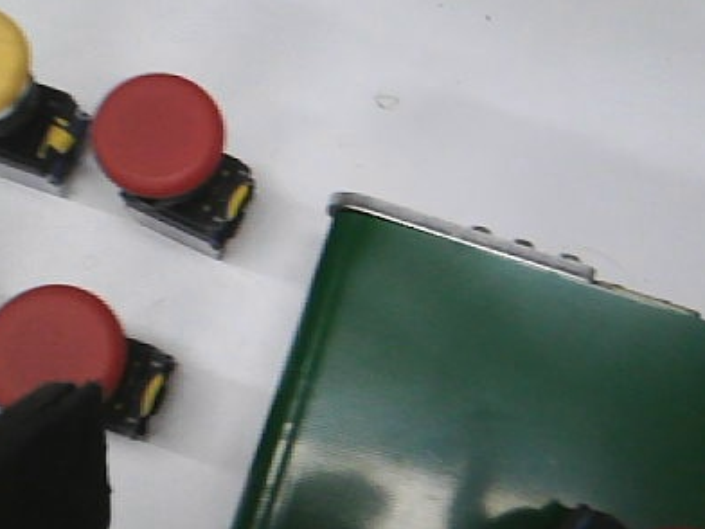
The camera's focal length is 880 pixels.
Along the viewing direction, how far away is the green belt near (x=432, y=438), in metres? Number only.
0.244

Quick one: depth of the white table near (x=558, y=42), in metres? Number only.
0.349

Would the surface at (x=565, y=375) be more than 0.6 m from the camera in this shot? Reply YES or NO.
NO

